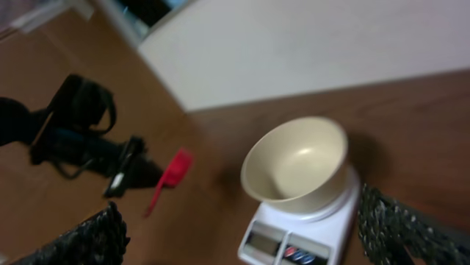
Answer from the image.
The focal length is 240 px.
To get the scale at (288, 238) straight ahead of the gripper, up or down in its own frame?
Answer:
Down
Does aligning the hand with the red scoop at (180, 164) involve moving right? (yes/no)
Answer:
No
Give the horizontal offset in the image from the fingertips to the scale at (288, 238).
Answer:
Right by 8.2 centimetres
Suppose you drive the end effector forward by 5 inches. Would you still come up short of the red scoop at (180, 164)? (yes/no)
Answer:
Yes
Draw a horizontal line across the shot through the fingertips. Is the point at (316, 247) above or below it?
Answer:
Below
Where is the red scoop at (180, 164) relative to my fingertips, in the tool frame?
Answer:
Left by 9.0 centimetres, down by 14.5 centimetres, forward by 26.7 centimetres
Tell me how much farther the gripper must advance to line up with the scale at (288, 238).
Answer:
18.6 centimetres
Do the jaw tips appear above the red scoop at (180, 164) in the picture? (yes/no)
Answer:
No
